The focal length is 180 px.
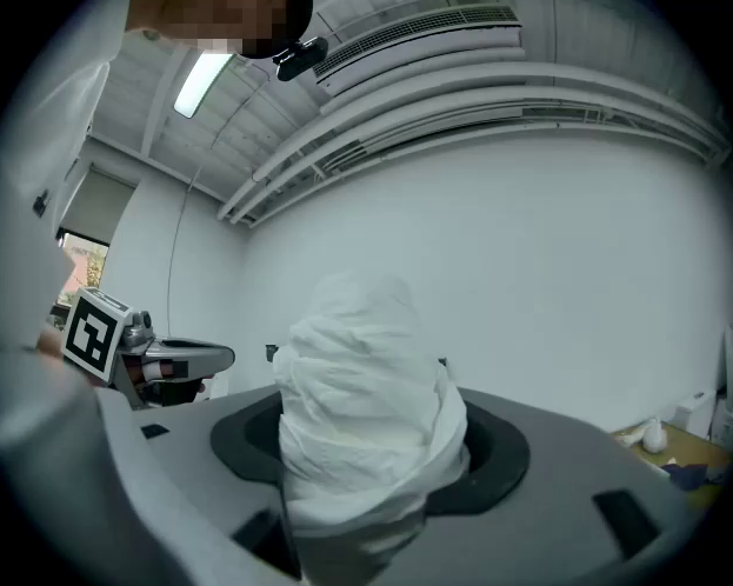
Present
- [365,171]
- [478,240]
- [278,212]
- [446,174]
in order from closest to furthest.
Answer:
1. [478,240]
2. [446,174]
3. [365,171]
4. [278,212]

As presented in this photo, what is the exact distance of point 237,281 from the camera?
1901mm

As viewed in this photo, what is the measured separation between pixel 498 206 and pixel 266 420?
1162 mm

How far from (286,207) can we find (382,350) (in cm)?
212.8

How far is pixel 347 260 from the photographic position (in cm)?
116.0

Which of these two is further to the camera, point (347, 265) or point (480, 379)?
point (347, 265)

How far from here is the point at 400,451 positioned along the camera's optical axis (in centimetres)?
5.7

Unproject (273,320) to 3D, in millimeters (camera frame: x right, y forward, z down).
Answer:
(-802, 1421, 239)

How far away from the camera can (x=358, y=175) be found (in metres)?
1.323

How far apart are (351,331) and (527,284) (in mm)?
936

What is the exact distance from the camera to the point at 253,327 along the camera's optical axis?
156.5cm

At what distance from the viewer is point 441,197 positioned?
942 mm

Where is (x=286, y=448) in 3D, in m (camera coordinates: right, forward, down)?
(-0.037, 0.063, 0.073)

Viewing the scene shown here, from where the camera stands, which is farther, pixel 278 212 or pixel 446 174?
pixel 278 212

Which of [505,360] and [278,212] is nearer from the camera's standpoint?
[505,360]

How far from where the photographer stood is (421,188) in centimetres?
101.9

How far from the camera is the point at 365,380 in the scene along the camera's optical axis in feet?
0.225

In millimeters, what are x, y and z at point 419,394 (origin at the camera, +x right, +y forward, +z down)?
(23, 70, 44)

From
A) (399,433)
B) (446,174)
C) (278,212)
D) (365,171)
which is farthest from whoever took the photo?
(278,212)

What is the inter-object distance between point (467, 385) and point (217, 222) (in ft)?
9.222

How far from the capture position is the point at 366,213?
3.878 ft

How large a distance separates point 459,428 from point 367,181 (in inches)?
59.60

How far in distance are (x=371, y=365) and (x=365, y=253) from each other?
3.519ft
